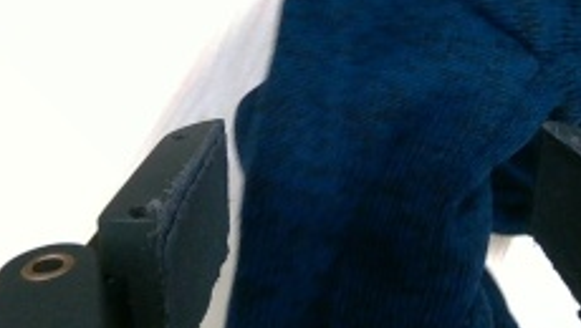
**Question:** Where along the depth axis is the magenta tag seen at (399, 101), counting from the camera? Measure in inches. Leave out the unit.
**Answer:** not visible

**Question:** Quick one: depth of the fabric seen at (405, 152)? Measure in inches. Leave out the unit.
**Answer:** 5.4

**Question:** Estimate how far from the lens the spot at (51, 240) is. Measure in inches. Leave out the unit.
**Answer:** 9.8

